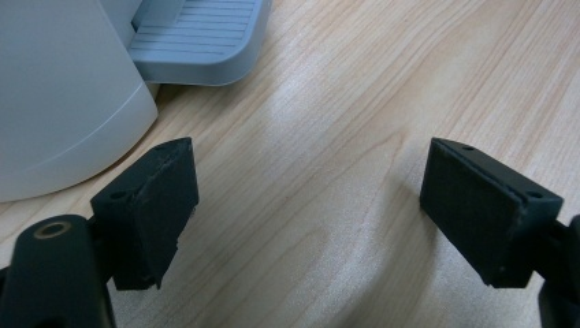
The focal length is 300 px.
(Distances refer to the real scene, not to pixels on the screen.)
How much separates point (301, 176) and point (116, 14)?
0.248 ft

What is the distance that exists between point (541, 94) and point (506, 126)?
0.081 feet

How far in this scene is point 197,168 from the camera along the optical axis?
0.352 feet

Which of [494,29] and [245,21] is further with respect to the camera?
[494,29]

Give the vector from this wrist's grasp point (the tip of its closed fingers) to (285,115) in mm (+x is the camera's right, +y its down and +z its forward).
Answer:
(-12, -21, 6)

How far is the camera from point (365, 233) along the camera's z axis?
98mm

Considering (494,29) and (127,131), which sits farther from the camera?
(494,29)

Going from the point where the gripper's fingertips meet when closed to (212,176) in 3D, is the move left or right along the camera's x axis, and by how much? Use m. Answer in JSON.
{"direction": "left", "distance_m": 0.037}

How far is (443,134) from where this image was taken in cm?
11.5

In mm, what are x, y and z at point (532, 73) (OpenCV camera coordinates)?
(106, -40, 128)

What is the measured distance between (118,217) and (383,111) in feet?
0.32

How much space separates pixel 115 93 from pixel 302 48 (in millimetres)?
79

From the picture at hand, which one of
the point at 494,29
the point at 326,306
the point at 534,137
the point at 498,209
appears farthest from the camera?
the point at 494,29

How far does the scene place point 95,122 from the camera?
0.09 metres

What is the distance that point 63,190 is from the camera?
103 millimetres

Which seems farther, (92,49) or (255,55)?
(255,55)

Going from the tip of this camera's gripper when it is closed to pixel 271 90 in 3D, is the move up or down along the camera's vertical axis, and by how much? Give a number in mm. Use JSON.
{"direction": "up", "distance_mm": 32}

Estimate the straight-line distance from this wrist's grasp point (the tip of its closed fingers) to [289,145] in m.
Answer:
0.01

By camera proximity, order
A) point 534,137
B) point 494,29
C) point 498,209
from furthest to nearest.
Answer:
point 494,29 > point 534,137 > point 498,209

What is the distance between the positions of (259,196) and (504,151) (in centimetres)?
9.4

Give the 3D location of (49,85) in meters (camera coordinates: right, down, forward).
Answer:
(-0.059, -0.019, 0.072)

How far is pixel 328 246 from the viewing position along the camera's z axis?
0.10m

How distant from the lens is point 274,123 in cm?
11.5

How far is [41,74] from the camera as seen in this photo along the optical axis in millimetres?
69

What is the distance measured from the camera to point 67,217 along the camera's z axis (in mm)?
62

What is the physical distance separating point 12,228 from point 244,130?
0.08 meters

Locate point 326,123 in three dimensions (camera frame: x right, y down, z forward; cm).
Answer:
(1.4, -1.6, 11.6)
